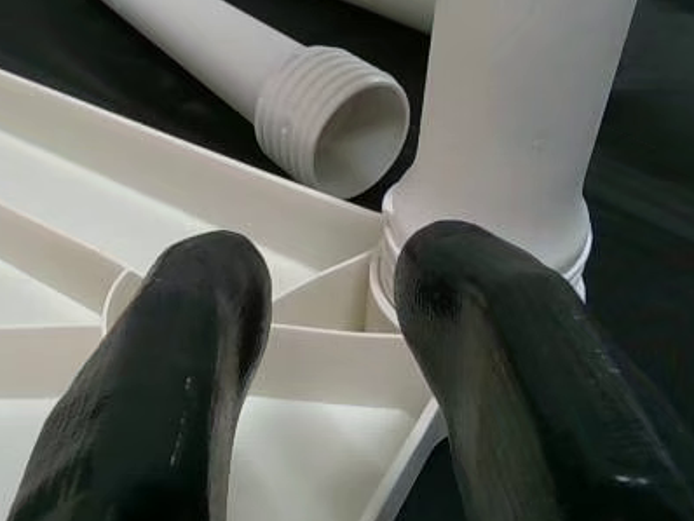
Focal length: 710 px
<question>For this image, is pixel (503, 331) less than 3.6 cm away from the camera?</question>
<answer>No.</answer>
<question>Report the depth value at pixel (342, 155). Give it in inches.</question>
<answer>9.5 in from the camera.</answer>
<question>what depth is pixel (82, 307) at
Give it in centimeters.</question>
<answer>19.3 cm from the camera.</answer>
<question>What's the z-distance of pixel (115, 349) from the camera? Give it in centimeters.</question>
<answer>The camera is 6.7 cm from pixel (115, 349).</answer>
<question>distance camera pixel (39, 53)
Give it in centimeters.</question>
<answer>The depth is 32.4 cm.</answer>
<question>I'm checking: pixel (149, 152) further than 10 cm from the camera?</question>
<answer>Yes.</answer>
